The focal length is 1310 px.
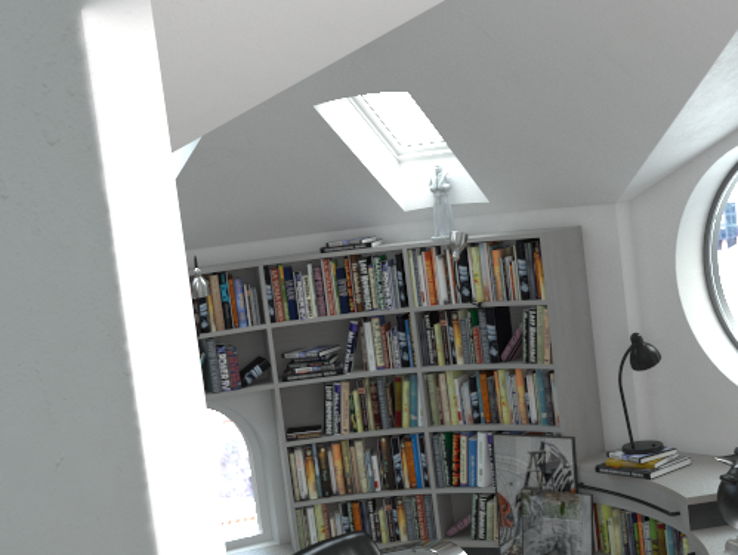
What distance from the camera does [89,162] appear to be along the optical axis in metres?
2.56

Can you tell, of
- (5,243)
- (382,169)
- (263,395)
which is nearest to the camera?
(5,243)

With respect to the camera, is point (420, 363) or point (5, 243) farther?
point (420, 363)

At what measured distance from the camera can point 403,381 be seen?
324 inches

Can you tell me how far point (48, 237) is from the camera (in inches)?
98.5

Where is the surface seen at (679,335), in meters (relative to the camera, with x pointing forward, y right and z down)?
(7.48, 1.78, 0.33)

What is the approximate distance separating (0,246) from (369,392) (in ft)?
19.4

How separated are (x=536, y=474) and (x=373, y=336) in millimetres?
1355

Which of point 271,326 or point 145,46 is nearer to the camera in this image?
point 145,46

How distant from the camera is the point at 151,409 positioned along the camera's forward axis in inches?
104

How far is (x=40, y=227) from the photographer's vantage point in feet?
8.17

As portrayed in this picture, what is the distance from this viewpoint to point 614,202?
24.7 feet

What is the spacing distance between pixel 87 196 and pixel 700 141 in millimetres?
4968

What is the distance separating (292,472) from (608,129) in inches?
121

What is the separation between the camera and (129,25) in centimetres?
262

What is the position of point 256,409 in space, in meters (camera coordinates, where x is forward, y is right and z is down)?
(8.53, -0.73, 0.86)

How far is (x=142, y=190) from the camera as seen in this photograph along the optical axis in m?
2.63

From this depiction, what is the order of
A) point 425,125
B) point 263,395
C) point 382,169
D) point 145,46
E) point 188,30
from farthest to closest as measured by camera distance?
point 425,125 → point 263,395 → point 382,169 → point 188,30 → point 145,46

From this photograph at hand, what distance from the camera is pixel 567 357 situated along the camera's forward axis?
765 centimetres

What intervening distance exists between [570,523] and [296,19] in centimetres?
454

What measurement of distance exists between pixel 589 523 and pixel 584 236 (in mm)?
1673

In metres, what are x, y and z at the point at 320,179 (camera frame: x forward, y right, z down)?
(7.93, -0.29, -0.59)
